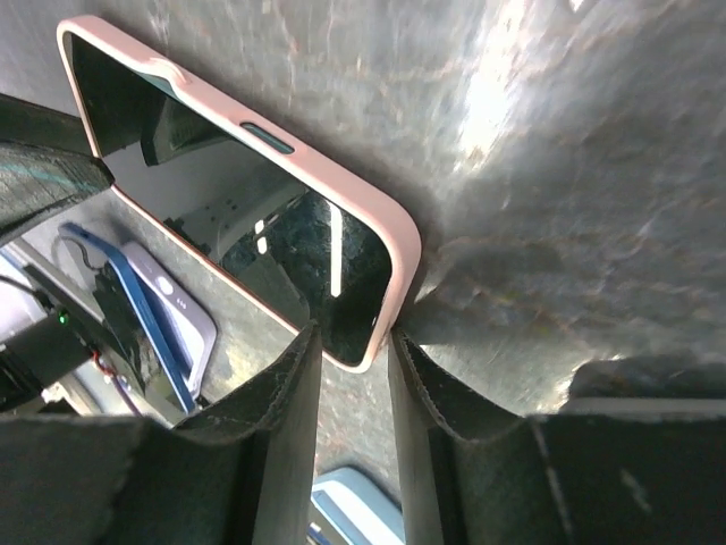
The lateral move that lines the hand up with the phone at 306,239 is 0.014 m left.
